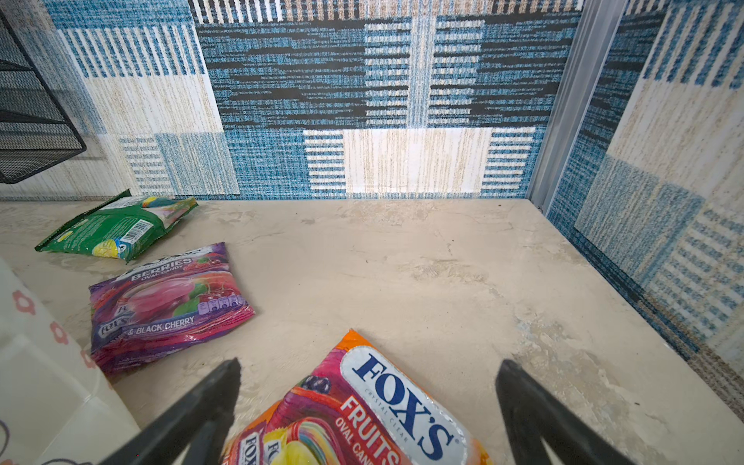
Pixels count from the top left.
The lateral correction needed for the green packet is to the left.
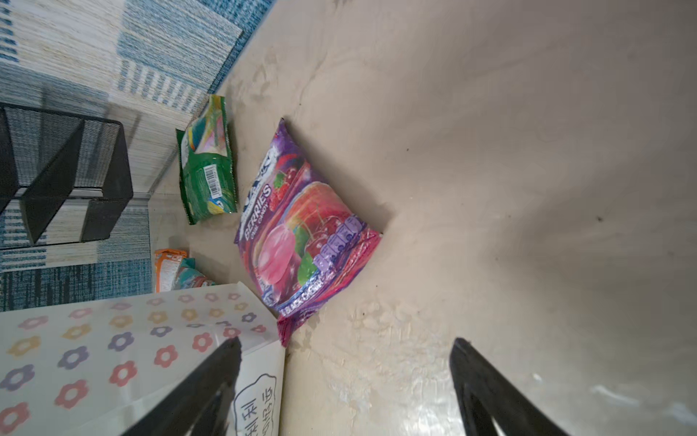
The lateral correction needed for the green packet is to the left.
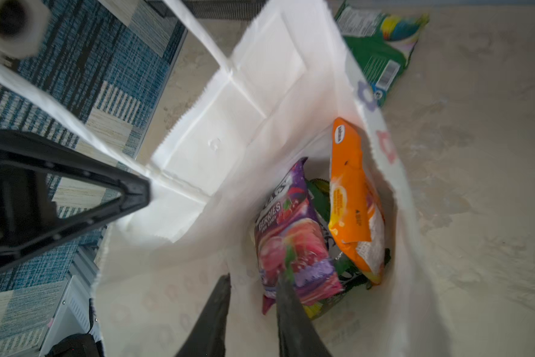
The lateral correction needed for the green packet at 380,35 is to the right.
